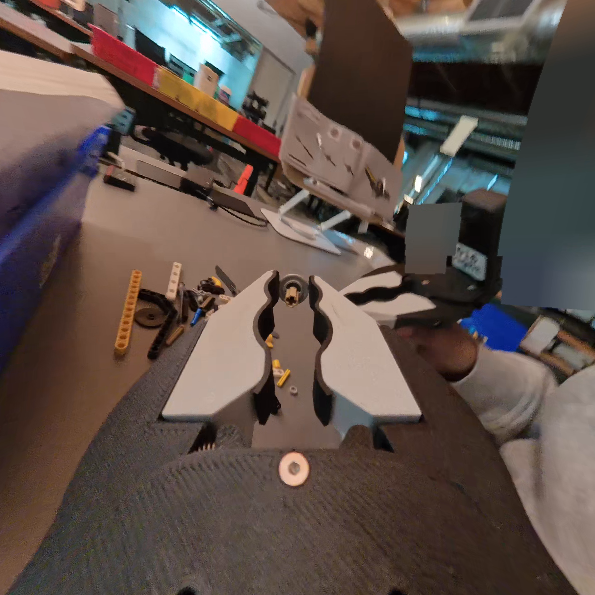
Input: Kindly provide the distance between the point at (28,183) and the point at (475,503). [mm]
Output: I get 220 millimetres.
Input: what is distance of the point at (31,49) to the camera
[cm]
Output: Estimated at 111.6 centimetres.
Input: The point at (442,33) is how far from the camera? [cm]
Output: I'd say 284.4 centimetres.
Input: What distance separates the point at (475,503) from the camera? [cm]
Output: 4.8 centimetres or so.
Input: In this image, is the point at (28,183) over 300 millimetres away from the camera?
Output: No.
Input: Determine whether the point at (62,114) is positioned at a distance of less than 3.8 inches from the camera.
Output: No.
